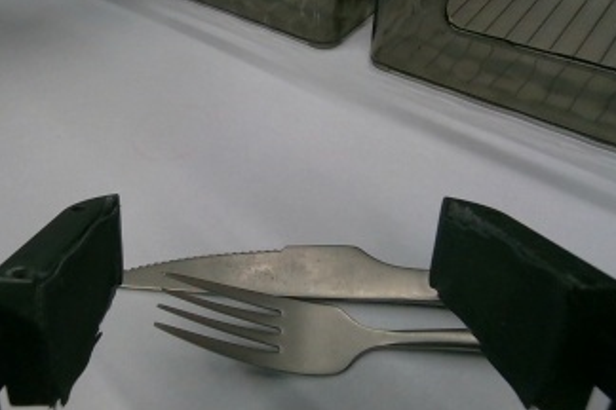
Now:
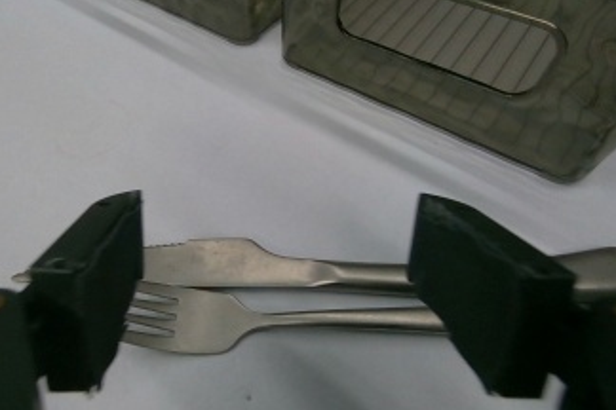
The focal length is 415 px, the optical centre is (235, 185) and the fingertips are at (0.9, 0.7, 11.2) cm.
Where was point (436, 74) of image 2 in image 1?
[558, 65]
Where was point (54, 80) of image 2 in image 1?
[128, 85]
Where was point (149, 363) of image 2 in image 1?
[251, 382]
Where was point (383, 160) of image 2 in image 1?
[497, 164]
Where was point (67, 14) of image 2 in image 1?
[139, 23]
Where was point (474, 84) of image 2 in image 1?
[607, 71]
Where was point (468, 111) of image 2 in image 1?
[599, 106]
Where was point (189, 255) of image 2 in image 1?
[288, 262]
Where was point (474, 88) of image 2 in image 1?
[607, 77]
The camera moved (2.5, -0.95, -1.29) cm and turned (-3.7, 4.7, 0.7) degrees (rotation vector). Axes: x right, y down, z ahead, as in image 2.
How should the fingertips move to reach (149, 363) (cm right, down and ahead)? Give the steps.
Match in image 1: (251, 382)
Lens distortion: small
Corrected for the turn = (251, 382) rotated by (3.7, -4.7, -0.7) degrees = (219, 350)
Parallax in x = 219 - 149 = 70 px
Pixels from centre = 219 - 235 = -16 px
Depth = (focal length * move right - pixels from centre * move ahead) / parallax = (415 * 2.5 - (-16) * (-1.29)) / 70 = (1037.5 - 20.64) / 70 = 1016.86 / 70 = 14.5 cm
Right of the camera = (x - centre x) * depth / focal length = (149 - 235) * 14.5 / 415 = -3.0 cm
Down from the camera = (y - centre y) * depth / focal length = (363 - 185) * 14.5 / 415 = 6.2 cm
From the fingertips = (right, down, depth) - fingertips = (-3.0, 6.2, 14.5) - (0.9, 0.7, 11.2) = (-3.9, 5.5, 3.3) cm
Would the fingertips close on that exact spot? no
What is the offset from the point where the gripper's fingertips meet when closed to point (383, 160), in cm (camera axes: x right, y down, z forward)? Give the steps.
Match in image 1: (497, 164)
Lens distortion: small
Corrected for the turn = (497, 164) rotated by (3.7, -4.7, -0.7) degrees = (452, 136)
Parallax in x = 452 - 383 = 69 px
Pixels from centre = 452 - 235 = 217 px
Depth = (focal length * move right - pixels from centre * move ahead) / parallax = (415 * 2.5 - 217 * (-1.29)) / 69 = (1037.5 - (-279.93)) / 69 = 1317.43 / 69 = 19.1 cm
Right of the camera = (x - centre x) * depth / focal length = (383 - 235) * 19.1 / 415 = 6.8 cm
Down from the camera = (y - centre y) * depth / focal length = (160 - 185) * 19.1 / 415 = -1.2 cm
From the fingertips = (right, down, depth) - fingertips = (6.8, -1.2, 19.1) - (0.9, 0.7, 11.2) = (5.9, -1.9, 7.9) cm
Would the fingertips close on that exact spot? no
